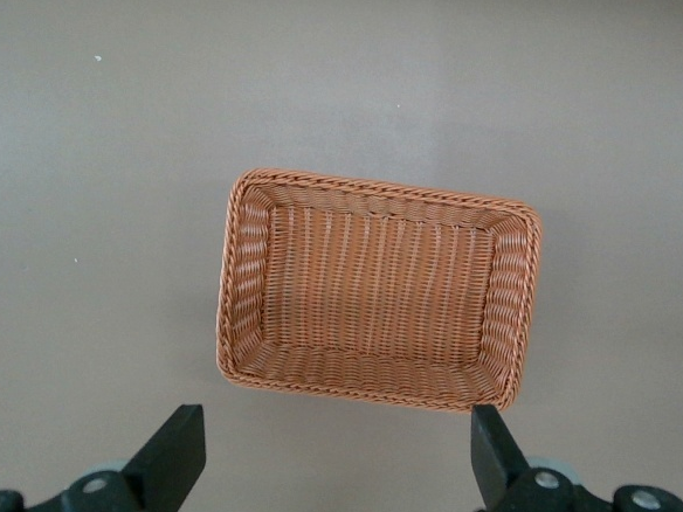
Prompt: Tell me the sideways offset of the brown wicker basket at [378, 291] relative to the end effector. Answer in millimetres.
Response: right by 23

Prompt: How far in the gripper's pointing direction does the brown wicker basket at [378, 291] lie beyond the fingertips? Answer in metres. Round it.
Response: 0.39

